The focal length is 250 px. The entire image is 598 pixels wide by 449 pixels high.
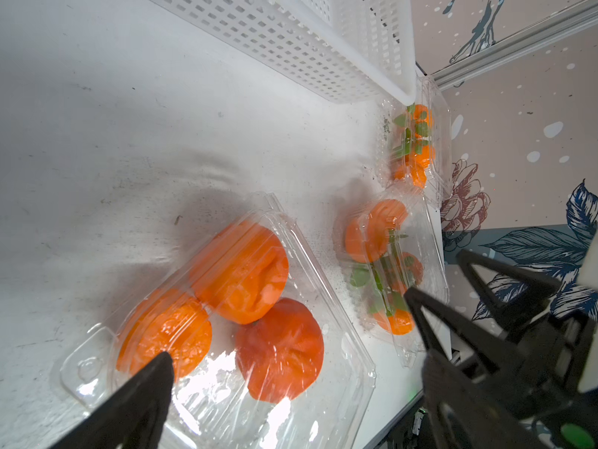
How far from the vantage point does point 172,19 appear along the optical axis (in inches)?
8.67

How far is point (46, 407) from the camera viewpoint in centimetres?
15.1

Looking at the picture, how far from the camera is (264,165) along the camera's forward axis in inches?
10.95

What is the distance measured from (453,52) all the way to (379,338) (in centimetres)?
71.4

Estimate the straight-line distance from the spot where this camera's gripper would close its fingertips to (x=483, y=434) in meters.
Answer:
0.057

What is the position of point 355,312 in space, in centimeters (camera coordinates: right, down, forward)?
(8.3, 12.2, 37.7)

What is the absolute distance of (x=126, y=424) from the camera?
71 mm

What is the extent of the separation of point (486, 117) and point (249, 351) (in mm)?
798

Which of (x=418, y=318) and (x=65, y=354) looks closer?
(x=65, y=354)

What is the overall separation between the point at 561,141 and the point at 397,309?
1.862 feet

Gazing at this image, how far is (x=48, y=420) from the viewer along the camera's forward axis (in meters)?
0.151

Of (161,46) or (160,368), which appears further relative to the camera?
(161,46)

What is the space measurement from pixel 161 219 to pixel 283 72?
215 millimetres

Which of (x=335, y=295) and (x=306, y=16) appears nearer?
(x=306, y=16)

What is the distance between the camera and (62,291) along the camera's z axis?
15.8 centimetres

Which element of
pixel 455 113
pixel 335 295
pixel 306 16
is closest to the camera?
pixel 306 16

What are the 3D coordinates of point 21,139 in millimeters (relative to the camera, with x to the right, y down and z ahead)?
(-169, -48, 150)

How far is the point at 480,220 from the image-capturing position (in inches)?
26.21

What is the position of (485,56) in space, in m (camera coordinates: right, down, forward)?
(0.494, -0.416, 0.664)

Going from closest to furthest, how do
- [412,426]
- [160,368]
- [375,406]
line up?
[160,368]
[375,406]
[412,426]

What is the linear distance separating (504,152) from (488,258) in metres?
0.537

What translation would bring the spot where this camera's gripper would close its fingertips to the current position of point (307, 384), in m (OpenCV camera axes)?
(0.008, 0.073, 0.111)

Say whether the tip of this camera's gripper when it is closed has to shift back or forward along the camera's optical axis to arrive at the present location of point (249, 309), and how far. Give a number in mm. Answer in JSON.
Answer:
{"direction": "forward", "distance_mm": 87}

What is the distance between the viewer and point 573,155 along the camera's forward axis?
541 mm

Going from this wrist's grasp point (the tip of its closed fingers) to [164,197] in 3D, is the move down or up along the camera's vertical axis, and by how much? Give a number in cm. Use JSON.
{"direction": "up", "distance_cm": 6.9}

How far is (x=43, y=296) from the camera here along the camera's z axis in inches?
6.01

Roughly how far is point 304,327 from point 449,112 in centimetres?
79.0
